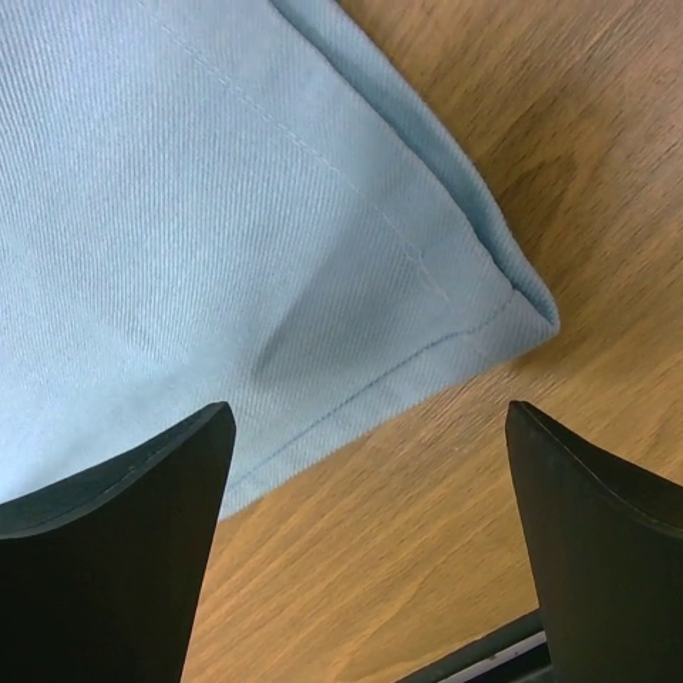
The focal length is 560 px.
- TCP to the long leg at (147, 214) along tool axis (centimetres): 4.8
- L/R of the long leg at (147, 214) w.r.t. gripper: left
